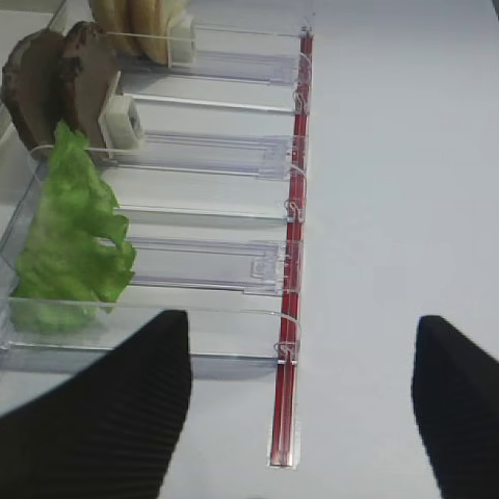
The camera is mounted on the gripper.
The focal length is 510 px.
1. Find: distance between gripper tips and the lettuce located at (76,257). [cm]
19.5
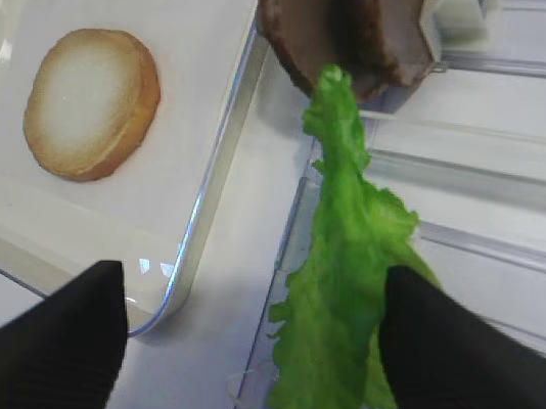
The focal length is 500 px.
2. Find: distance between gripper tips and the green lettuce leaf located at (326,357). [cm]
2.9
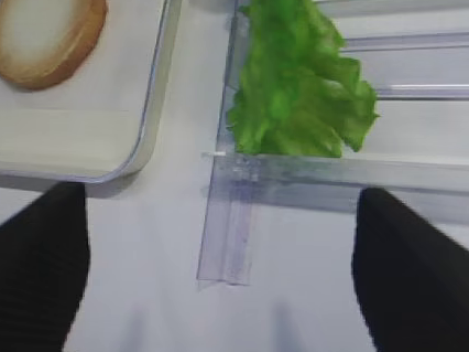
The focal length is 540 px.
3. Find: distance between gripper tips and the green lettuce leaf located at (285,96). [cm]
9.5
